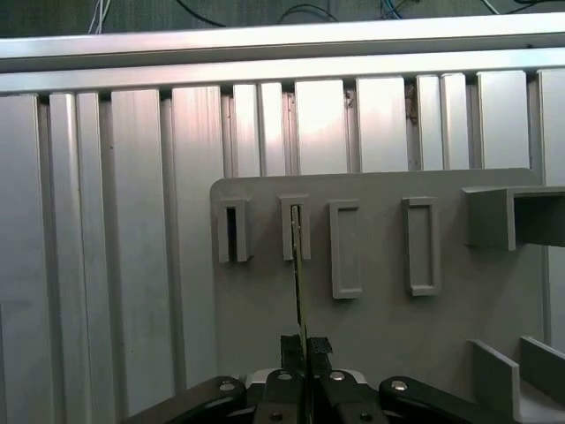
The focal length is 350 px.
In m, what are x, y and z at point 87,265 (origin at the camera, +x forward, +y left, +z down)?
(0.226, 0.126, 0.031)

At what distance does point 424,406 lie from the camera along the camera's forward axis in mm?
96

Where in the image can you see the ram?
(297, 266)

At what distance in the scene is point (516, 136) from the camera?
0.225 m

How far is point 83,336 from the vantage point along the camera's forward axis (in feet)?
0.742

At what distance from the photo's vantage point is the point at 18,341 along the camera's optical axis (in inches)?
8.89

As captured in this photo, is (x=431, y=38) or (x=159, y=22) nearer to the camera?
(x=431, y=38)

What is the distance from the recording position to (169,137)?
22.9 centimetres

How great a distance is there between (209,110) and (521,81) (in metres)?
0.204

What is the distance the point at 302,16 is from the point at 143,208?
1035 millimetres

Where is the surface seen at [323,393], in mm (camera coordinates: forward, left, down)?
(104, -13, 53)

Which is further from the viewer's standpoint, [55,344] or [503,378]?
[55,344]

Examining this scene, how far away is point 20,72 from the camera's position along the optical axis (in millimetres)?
225

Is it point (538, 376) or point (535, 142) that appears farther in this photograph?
point (535, 142)

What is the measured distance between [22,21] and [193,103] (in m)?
1.252

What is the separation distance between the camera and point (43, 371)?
0.226 m

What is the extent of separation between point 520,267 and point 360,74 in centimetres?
15.9

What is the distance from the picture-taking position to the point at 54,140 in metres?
0.226
